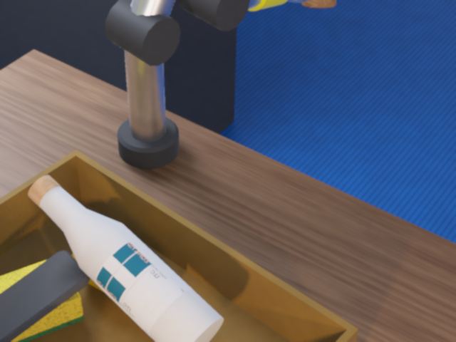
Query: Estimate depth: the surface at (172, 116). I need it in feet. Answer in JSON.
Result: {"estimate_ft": 4.0}
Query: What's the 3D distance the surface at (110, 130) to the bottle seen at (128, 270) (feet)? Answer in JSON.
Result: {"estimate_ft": 1.3}
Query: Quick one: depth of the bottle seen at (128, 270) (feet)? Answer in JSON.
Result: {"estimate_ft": 2.7}
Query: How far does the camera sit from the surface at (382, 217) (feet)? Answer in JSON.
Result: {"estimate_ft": 3.5}
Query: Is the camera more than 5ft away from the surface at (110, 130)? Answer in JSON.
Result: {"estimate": false}
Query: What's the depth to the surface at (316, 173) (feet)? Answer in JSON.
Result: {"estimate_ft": 7.9}
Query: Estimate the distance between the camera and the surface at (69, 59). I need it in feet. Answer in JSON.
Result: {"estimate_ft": 7.4}
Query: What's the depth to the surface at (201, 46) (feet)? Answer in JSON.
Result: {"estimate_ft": 7.4}
